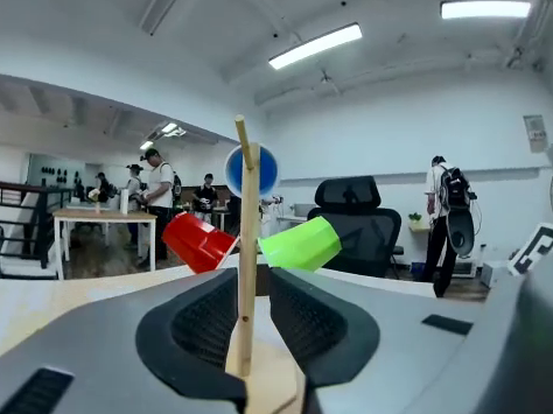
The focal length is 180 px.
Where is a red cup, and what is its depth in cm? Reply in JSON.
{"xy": [193, 240], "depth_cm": 18.7}
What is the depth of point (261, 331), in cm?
29.6
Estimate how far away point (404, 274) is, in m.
2.09
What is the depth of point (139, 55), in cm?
205.8
